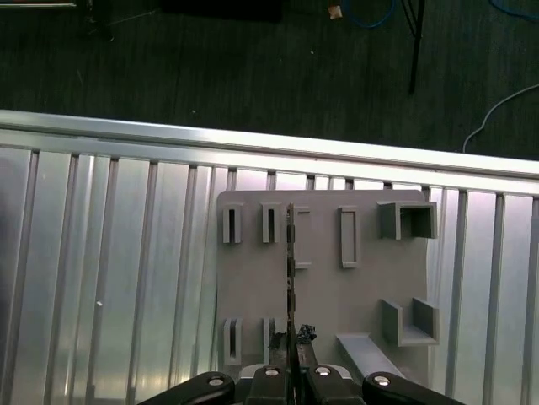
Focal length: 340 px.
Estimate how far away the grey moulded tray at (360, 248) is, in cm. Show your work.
Actual span: about 20.6 cm
Edge pixels: (218, 285), (426, 287)
Span in pixels = sqrt((426 - 218)^2 + (287 - 285)^2) = 208 px
Depth = focal length * actual span / span in pixels = 340 * 20.6 / 208 = 33.7 cm
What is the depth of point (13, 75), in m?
1.145
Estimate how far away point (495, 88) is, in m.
1.216
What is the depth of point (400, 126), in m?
1.183
